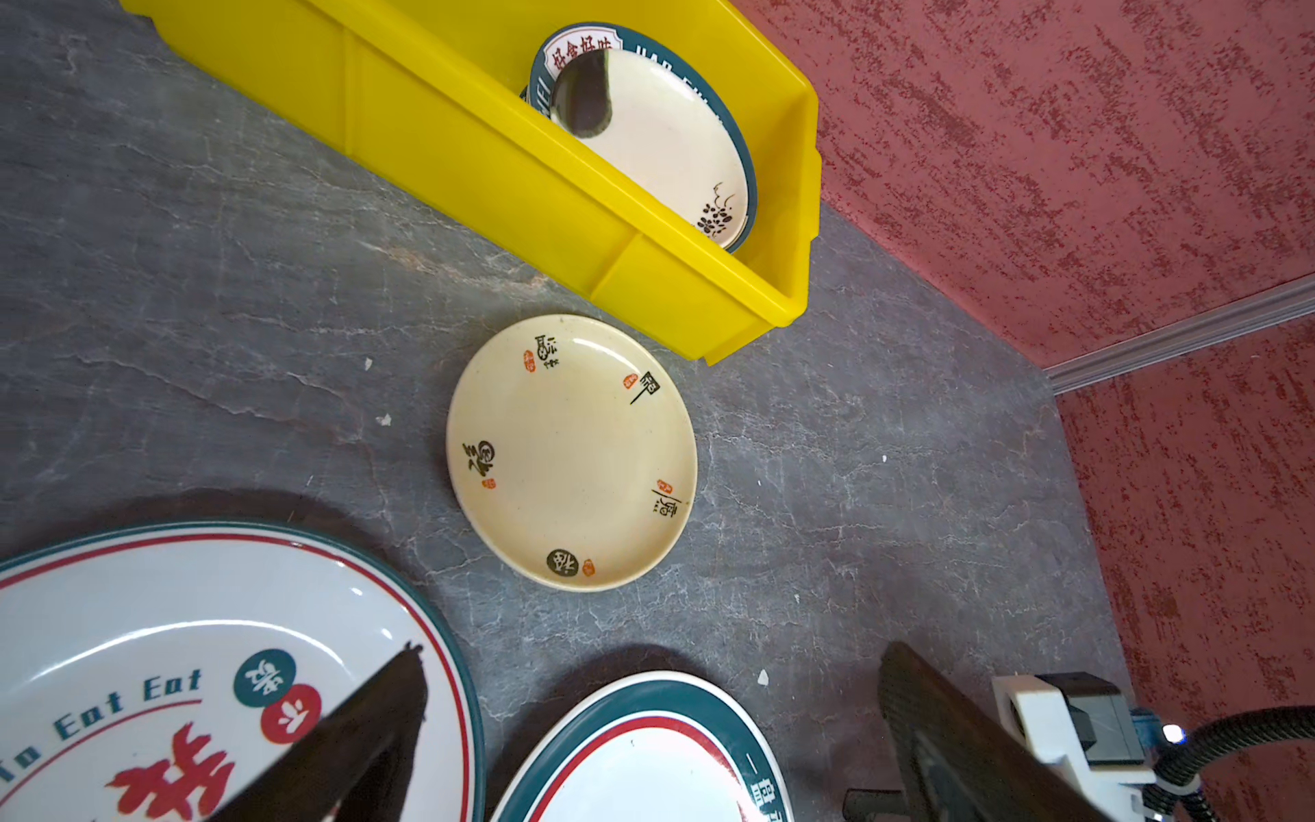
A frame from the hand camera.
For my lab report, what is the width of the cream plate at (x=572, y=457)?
15.0 cm.

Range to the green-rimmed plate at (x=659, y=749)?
24.4 cm.

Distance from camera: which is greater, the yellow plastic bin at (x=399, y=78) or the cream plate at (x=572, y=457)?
The cream plate.

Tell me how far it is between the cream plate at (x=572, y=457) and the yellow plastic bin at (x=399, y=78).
19.2 cm.

